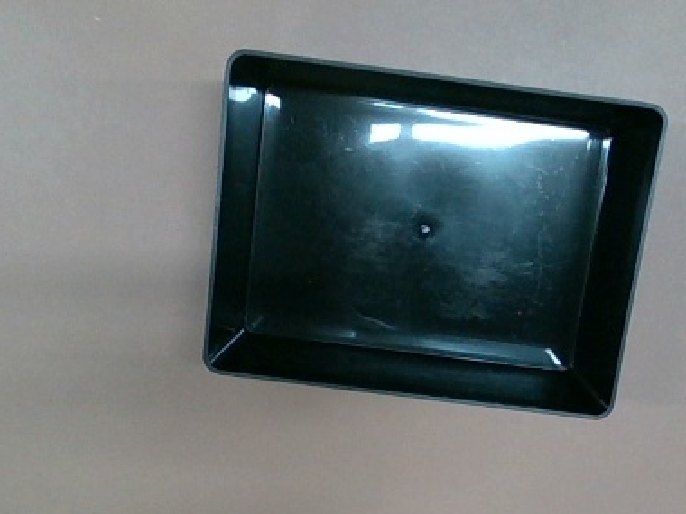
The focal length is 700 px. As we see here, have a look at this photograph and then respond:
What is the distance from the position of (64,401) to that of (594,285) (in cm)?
49.8

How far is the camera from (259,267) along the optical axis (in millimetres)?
634

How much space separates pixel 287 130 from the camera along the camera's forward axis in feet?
2.028

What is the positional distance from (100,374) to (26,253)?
0.127m

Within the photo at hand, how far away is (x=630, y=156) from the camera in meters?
0.545

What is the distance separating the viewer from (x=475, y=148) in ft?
1.985

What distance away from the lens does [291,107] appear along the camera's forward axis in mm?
615

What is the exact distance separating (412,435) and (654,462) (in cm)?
22.9

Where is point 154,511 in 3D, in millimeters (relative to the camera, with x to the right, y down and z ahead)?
(-181, 246, 672)

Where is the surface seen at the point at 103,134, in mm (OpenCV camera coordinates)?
(-207, -106, 635)

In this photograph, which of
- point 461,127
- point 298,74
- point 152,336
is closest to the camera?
point 298,74

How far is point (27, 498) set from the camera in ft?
2.239

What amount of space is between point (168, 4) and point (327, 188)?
20.3 centimetres

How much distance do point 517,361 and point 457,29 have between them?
29.3cm

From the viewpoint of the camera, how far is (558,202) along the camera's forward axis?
23.75 inches

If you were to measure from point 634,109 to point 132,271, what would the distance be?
444 millimetres

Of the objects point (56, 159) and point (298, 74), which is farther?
point (56, 159)

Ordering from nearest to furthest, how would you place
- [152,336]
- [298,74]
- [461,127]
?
[298,74], [461,127], [152,336]

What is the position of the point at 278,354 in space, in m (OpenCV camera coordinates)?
(-0.053, 0.082, 0.589)

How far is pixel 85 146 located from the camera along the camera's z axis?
0.638 m

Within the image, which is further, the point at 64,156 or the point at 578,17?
the point at 64,156

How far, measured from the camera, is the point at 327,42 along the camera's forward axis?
1.996ft

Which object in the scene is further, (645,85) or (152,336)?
(152,336)
